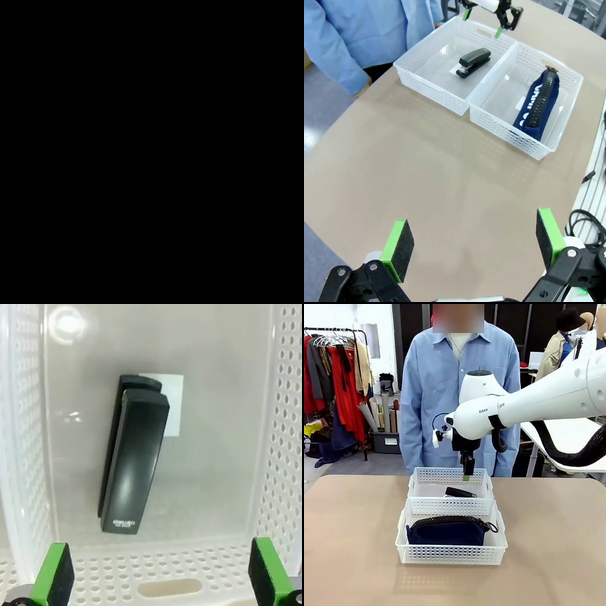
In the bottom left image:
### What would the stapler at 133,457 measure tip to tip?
119 mm

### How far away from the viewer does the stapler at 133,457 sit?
218 mm

